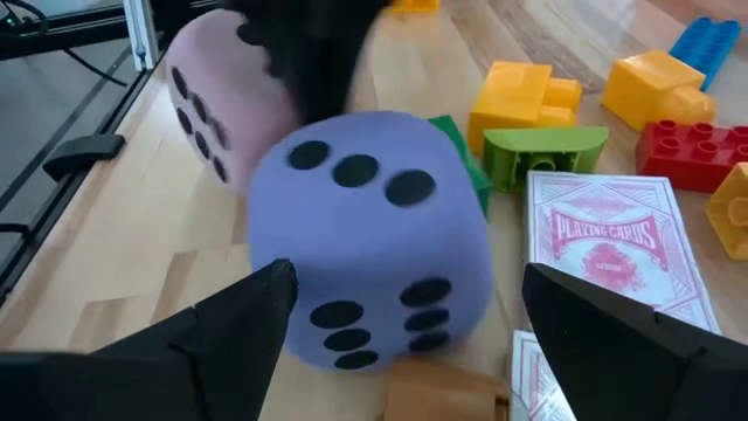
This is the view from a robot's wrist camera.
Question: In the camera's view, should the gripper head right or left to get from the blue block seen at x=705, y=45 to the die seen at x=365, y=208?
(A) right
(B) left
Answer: B

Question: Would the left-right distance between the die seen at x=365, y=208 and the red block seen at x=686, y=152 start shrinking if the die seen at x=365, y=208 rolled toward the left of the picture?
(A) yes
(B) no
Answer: B

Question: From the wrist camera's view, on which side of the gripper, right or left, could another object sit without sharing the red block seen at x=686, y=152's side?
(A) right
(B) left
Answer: B

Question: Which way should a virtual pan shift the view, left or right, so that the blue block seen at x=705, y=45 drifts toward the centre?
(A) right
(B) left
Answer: A

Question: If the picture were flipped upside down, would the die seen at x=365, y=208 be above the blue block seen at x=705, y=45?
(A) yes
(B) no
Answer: A

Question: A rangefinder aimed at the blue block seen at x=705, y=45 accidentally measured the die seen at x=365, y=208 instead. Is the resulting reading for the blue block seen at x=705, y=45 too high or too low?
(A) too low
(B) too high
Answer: A

